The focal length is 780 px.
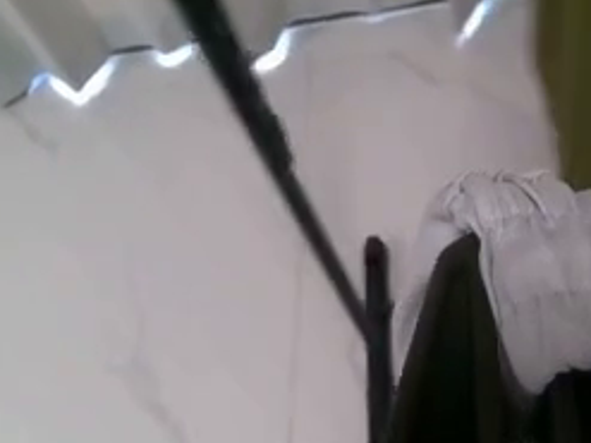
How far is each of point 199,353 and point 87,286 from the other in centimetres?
26.5

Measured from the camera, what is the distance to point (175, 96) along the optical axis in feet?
5.286

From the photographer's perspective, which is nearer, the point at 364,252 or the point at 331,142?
the point at 364,252

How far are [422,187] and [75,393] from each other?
65.3cm

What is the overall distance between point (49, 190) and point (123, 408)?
19.72 inches

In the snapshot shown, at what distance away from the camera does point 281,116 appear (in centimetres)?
151.3

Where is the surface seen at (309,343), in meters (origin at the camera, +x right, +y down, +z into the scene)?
(0.026, 0.192, 1.224)

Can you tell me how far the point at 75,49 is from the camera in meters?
1.660

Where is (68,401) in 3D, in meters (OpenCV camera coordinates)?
(-0.351, 0.287, 1.291)

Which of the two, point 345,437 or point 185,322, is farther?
point 185,322

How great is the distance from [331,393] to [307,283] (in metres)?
0.201

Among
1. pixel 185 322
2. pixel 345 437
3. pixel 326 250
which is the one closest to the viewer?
pixel 326 250

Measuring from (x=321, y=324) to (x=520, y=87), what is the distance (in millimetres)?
570

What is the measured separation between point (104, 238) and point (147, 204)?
0.311ft

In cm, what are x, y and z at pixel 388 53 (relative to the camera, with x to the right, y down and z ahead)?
(18.5, -32.2, 152.0)

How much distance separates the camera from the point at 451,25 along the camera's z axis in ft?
4.966

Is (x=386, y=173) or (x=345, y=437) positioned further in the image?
(x=386, y=173)

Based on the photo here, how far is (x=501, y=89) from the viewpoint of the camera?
1.398 m

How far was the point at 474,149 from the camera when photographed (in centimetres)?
134.0

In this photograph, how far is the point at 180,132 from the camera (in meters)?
1.555

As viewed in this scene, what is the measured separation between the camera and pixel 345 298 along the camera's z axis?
1022mm

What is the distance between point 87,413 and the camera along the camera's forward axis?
1269 mm

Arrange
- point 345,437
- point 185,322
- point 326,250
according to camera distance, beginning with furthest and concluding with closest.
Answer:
1. point 185,322
2. point 345,437
3. point 326,250
